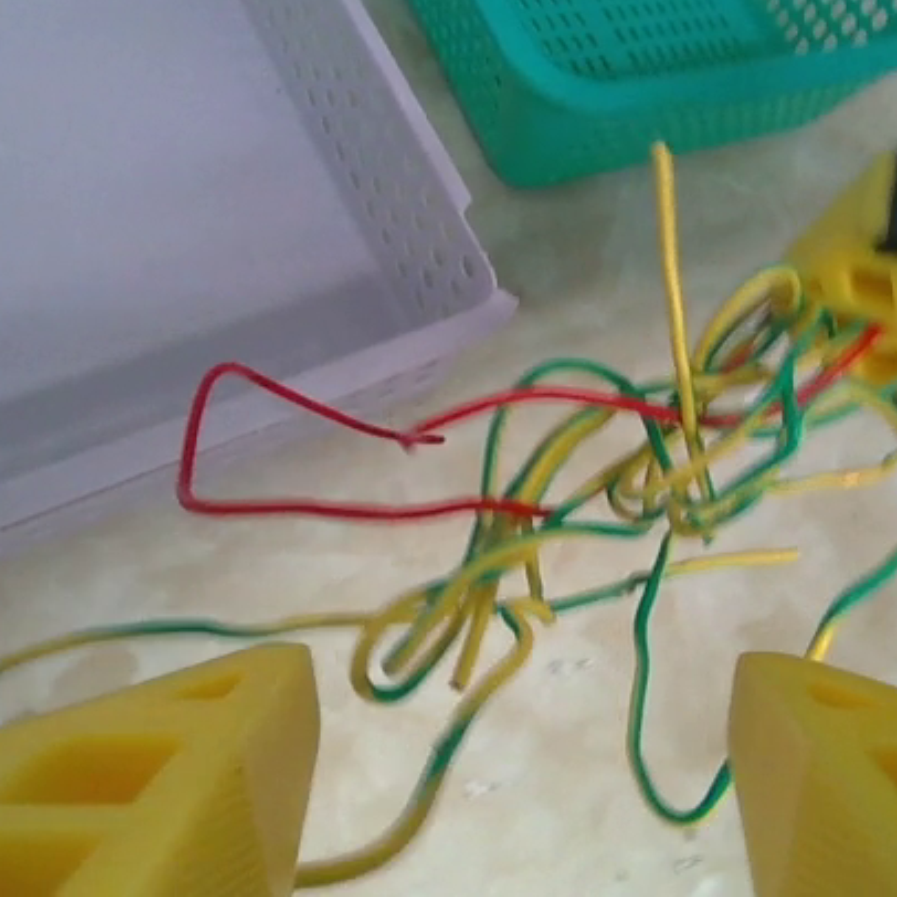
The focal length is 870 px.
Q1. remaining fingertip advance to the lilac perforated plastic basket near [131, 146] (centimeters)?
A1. 28.6

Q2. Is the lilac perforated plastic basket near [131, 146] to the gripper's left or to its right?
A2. left

